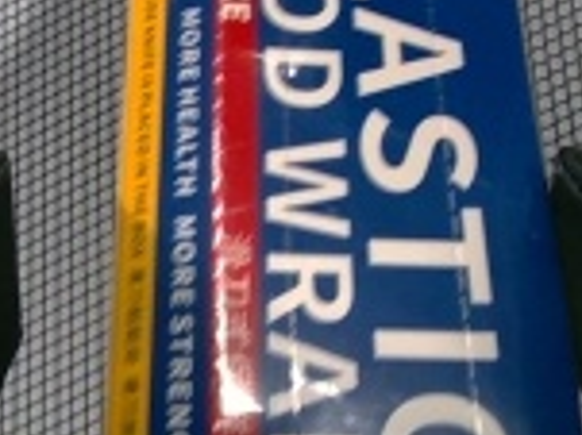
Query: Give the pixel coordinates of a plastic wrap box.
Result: column 341, row 163
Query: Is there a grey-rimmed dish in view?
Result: Nope.
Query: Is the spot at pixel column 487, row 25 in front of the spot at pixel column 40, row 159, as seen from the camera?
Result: Yep.
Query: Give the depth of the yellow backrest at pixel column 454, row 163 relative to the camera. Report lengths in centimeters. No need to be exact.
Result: I don't see any yellow backrest in this image.
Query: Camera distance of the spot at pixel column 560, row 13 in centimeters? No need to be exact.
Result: Depth: 20 centimetres.
